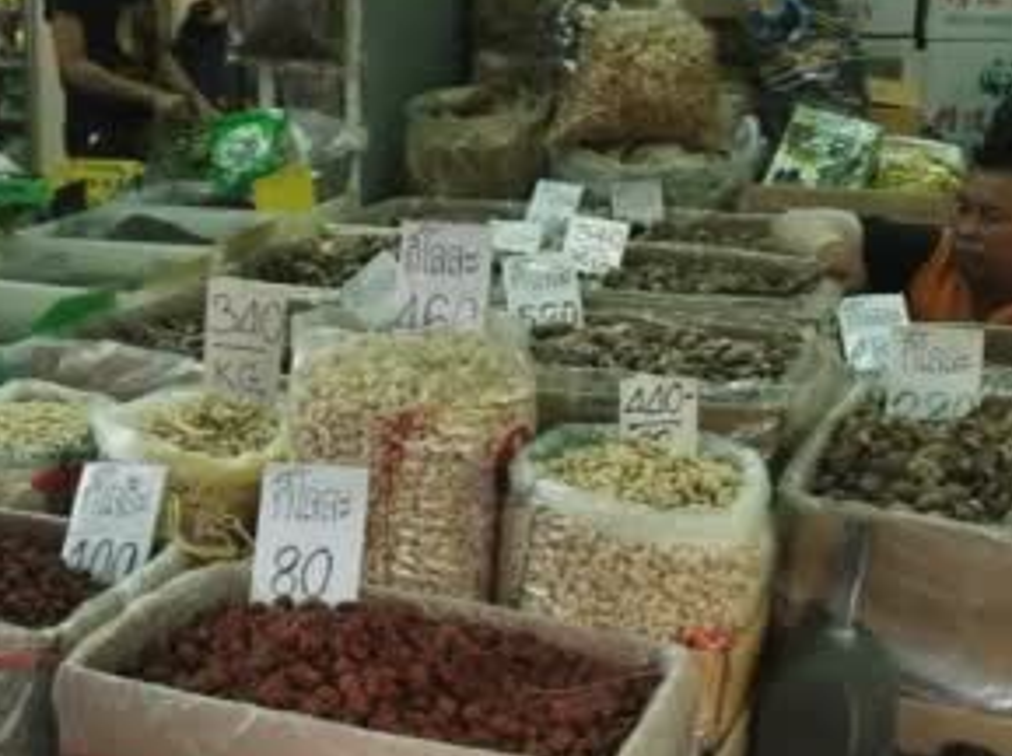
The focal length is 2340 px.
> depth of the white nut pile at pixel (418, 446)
270.1 centimeters from the camera.
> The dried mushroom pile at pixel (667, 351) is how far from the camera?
I'd say 325.6 centimeters.
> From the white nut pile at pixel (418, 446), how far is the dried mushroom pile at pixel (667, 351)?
~69.3 centimeters
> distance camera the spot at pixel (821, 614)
The camera is 272.4 centimeters from the spot at pixel (821, 614).
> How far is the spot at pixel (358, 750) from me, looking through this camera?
Roughly 223.4 centimeters from the viewpoint.
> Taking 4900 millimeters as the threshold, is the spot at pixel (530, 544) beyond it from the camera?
no
